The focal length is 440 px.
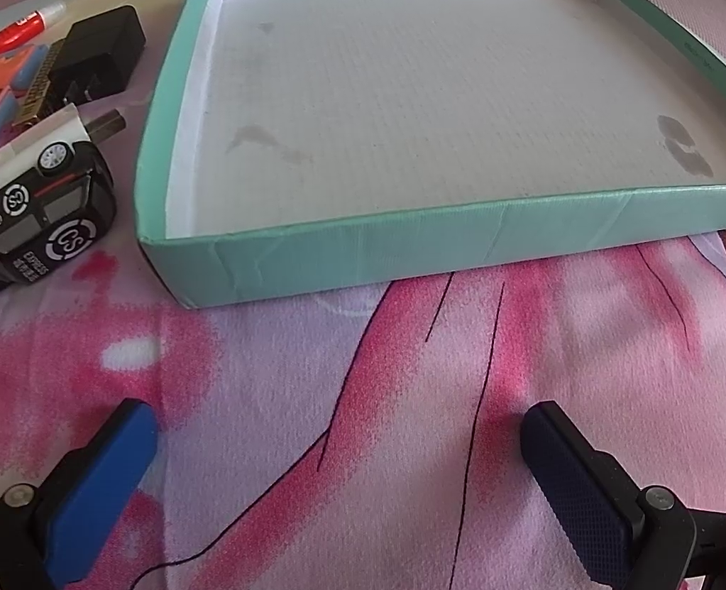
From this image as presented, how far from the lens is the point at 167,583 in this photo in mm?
79

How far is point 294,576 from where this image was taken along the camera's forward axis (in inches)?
3.32

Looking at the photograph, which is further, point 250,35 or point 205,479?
point 250,35

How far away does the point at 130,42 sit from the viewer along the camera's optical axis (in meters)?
0.175

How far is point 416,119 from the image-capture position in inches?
6.15

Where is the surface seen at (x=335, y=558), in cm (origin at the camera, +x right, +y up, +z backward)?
(-0.5, -6.0, -8.7)

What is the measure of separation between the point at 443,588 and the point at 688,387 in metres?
0.095

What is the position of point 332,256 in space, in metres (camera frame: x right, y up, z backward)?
(-0.007, 0.009, -0.102)

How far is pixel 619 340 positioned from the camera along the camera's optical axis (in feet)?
0.382

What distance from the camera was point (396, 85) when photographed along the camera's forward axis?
0.551 ft

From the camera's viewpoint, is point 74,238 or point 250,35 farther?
point 250,35

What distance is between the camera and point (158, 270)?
0.096m

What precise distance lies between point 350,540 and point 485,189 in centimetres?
11.3

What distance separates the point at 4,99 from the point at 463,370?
0.837 feet

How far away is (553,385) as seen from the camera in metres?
0.111

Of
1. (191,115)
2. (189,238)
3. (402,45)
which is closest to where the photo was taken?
(189,238)

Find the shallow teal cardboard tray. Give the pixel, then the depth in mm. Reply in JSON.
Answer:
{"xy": [477, 238], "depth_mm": 106}

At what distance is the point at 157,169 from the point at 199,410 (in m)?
0.068
